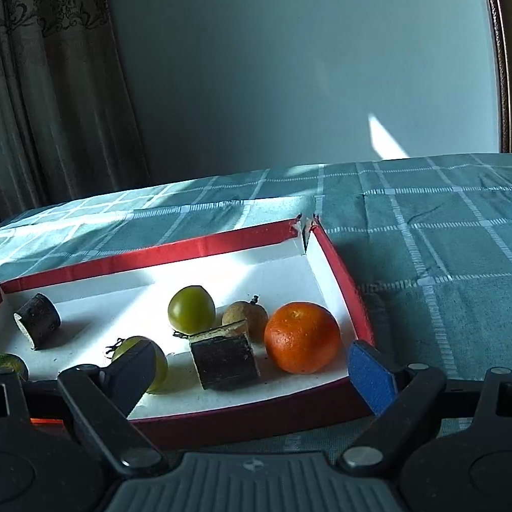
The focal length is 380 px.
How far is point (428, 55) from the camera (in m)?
0.82
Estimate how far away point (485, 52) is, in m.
0.73
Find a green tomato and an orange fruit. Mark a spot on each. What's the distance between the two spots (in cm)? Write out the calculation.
Green tomato: pixel (190, 310), depth ≈ 25.6 cm
Orange fruit: pixel (302, 335), depth ≈ 20.4 cm
Gap in the image plane ≈ 7.1 cm
Depth gap = 25.6 − 20.4 = 5.2 cm
Straight-line distance = √(gap in the image plane² + depth gap²) = √(7.1² + 5.2²) = 8.8 cm
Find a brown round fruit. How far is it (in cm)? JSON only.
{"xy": [249, 312], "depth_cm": 24.3}
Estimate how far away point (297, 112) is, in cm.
108.1
